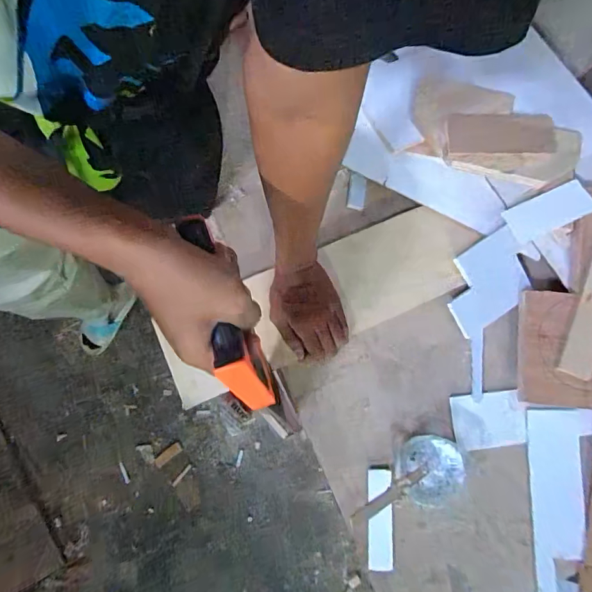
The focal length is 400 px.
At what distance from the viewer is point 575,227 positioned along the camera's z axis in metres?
0.549

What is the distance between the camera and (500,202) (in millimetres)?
573

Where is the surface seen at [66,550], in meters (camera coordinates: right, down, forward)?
(-0.636, 0.704, 1.100)

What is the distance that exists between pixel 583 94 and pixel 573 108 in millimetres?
25

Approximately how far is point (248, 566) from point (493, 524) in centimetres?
87.3

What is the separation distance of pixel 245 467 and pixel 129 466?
0.344m

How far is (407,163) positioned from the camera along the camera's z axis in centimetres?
57.2

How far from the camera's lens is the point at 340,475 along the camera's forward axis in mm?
504

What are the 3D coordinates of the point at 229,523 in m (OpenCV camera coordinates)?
(-0.196, 0.668, 1.164)

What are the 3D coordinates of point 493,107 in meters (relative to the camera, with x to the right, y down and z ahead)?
(0.282, -0.268, 0.566)

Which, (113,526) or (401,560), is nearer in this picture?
(401,560)

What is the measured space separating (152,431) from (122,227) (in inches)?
45.20

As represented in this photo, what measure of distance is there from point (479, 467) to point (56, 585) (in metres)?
1.197

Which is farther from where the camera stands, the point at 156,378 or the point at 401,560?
the point at 156,378

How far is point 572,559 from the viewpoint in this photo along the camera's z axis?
49.2cm

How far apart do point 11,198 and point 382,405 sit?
45.8 centimetres

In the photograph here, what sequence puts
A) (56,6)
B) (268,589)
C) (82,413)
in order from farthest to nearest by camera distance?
(82,413), (268,589), (56,6)

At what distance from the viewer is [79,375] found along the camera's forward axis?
4.267 feet

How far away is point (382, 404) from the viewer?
1.732 feet

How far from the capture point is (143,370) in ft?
4.151

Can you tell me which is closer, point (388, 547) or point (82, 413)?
point (388, 547)

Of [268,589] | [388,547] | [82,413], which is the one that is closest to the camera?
[388,547]

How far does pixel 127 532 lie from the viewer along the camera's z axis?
44.86 inches
